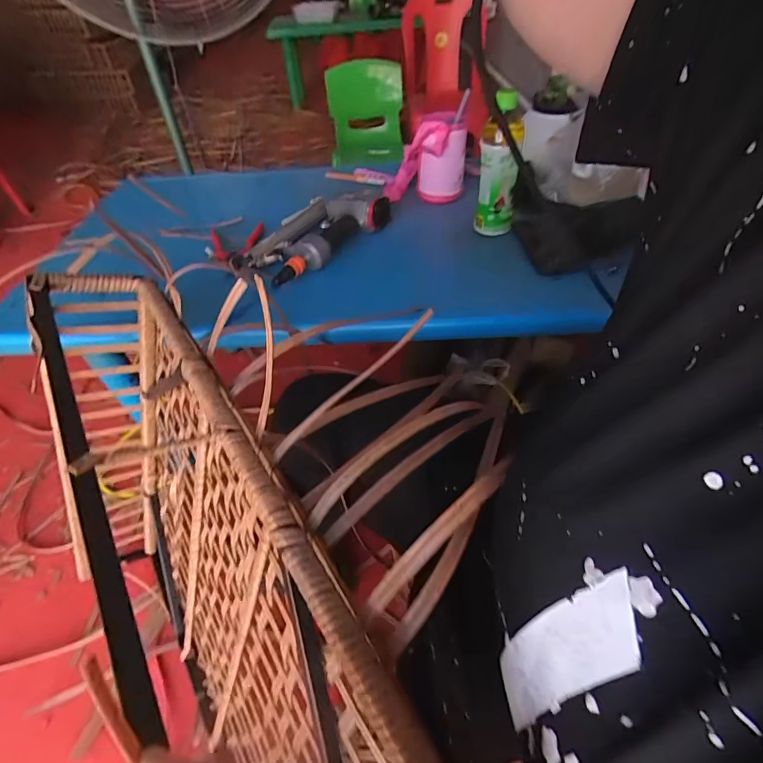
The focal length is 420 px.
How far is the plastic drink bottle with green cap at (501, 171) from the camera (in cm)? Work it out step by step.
Edge pixels: (508, 88), (488, 237)
Actual size ≈ 25.1 cm
Apparent size = √((508 − 488)² + (237 − 88)²) = 150 px
Depth = focal length × actual size ÷ apparent size = 420 × 25.1 ÷ 150 = 70.3 cm
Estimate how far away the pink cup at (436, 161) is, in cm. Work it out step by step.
Edge pixels: (440, 113), (440, 203)
Actual size ≈ 17.7 cm
Apparent size = 203 − 113 = 90 px
Depth = focal length × actual size ÷ apparent size = 420 × 17.7 ÷ 90 = 82.6 cm
